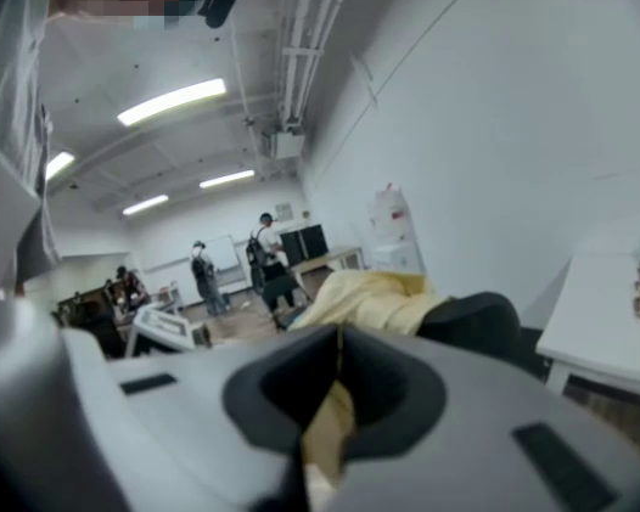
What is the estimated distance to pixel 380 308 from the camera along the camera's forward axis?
0.209 metres

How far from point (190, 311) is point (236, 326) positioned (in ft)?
7.713

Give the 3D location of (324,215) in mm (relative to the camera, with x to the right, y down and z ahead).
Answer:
(85, -855, 3838)

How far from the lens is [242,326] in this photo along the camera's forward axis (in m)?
2.937

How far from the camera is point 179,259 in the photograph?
14.661 feet

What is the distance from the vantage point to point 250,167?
13.334 feet

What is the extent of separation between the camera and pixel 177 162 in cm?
316.1

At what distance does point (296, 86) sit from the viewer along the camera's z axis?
170.0 centimetres

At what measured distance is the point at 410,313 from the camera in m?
0.183

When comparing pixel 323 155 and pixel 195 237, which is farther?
pixel 195 237

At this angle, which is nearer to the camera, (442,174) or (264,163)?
(442,174)

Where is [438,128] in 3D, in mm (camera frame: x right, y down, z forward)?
(705, -763, 810)

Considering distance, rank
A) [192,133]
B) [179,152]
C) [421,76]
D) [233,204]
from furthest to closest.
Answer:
[233,204], [179,152], [192,133], [421,76]

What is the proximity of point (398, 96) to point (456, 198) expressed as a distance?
86.8 centimetres

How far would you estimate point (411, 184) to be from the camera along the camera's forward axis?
122.3cm

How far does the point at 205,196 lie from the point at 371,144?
15.577 ft

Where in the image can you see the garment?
(371, 300)

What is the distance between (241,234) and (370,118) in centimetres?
440.9
